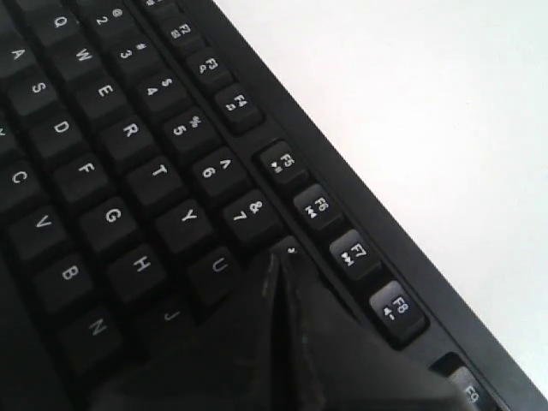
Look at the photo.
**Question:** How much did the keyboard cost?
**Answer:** The photo can't show what the keyboard cost.

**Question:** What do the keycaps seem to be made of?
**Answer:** They seem to be made of black plastic.

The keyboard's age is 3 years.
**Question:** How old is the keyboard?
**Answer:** 3 years old.

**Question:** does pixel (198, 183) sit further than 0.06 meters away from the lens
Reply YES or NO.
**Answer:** YES.

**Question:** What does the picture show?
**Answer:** A black keyboard with white lettering lies at an angle on a white surface, with a dark, blurry shape in front of it at the bottom.

